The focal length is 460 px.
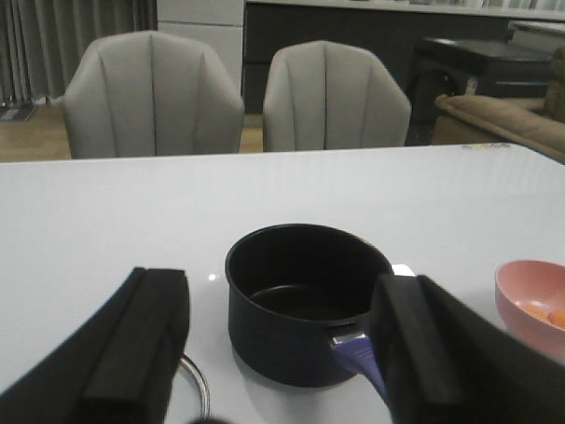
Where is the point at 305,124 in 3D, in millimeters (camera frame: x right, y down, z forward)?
(71, -272, 1406)

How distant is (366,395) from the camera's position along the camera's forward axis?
429 mm

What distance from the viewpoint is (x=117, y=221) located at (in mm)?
676

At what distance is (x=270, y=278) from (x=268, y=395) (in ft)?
0.48

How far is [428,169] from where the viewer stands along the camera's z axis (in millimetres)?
952

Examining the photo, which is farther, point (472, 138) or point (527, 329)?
point (472, 138)

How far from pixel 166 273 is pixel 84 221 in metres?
0.63

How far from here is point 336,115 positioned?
143.6cm

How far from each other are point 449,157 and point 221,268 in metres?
0.66

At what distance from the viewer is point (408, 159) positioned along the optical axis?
38.94 inches

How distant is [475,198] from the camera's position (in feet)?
2.75

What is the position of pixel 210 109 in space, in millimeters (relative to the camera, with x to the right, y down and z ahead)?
(-206, -293, 1295)

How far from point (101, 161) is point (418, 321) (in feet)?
2.85

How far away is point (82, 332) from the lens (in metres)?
0.08

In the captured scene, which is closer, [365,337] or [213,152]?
[365,337]

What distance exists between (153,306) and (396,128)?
1388mm

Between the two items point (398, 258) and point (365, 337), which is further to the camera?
point (398, 258)

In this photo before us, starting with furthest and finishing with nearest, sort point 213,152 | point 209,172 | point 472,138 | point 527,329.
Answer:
point 472,138 > point 213,152 > point 209,172 > point 527,329

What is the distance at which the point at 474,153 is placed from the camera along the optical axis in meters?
1.06

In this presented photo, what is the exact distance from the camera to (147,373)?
0.08 m

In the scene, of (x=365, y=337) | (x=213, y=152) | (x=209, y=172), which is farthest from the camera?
(x=213, y=152)

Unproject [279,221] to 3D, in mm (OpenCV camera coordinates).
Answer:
(-5, 14, 709)
